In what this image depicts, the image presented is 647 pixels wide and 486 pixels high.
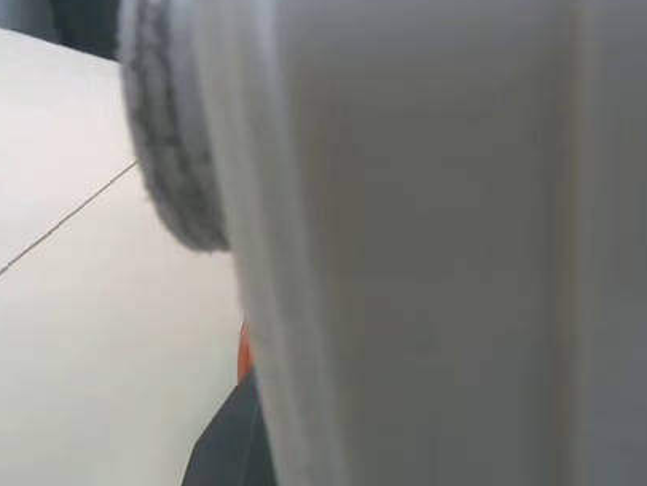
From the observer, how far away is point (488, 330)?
0.058 metres

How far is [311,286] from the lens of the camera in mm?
58

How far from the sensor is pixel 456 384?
0.195 ft

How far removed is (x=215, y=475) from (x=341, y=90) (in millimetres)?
42

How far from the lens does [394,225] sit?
0.057m

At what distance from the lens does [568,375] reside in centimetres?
5.9

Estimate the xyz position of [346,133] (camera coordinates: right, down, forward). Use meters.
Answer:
(0.002, -0.010, 0.055)

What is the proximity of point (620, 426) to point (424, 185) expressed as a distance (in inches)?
1.20

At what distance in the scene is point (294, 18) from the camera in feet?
0.174

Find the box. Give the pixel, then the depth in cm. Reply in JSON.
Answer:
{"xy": [493, 274], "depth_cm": 5.7}

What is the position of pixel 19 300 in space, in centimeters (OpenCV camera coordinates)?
(-18.3, 3.5, 38.9)

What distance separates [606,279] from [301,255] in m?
0.028

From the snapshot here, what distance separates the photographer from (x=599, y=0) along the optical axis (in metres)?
0.052

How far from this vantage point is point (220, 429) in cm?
7.3

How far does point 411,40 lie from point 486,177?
0.044ft
